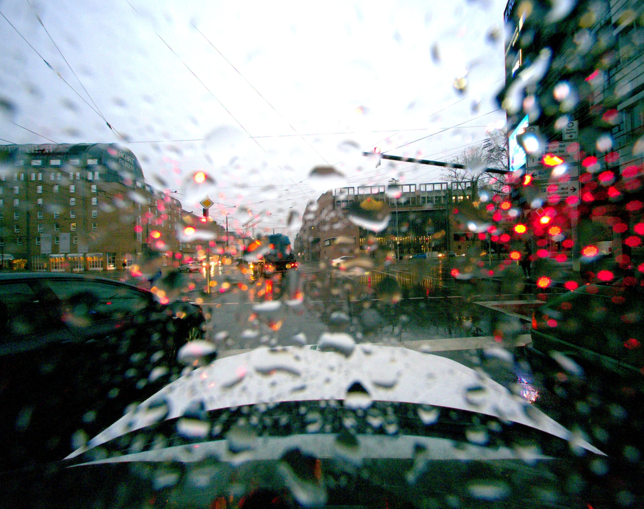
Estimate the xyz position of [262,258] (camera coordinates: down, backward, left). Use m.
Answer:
(0.43, -18.65, 4.93)

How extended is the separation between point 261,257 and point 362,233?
4985 cm

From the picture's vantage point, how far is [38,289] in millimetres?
1903

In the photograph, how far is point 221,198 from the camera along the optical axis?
35.3ft

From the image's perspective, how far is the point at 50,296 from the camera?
6.25 feet

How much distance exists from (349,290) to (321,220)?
70570mm

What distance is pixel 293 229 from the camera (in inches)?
764

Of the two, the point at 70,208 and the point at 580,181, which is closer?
the point at 580,181

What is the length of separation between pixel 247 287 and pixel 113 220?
59588 millimetres

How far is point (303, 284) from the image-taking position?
19.1 metres

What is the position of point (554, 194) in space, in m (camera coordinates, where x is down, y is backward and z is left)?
(-2.82, -11.85, -11.22)

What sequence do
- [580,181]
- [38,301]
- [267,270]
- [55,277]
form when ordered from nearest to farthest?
[38,301] → [55,277] → [580,181] → [267,270]

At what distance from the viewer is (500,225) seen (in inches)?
517

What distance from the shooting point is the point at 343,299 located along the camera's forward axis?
8.21 metres

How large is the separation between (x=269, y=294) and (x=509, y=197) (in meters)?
16.6

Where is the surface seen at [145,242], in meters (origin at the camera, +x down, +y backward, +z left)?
(-2.71, -62.78, 47.12)

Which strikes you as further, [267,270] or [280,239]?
[280,239]

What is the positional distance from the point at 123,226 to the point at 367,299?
6654cm

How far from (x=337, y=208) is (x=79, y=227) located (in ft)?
194

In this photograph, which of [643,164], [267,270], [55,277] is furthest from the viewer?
[267,270]

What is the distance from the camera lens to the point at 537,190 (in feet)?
39.4

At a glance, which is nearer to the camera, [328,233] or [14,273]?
[14,273]

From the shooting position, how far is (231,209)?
10.9 metres
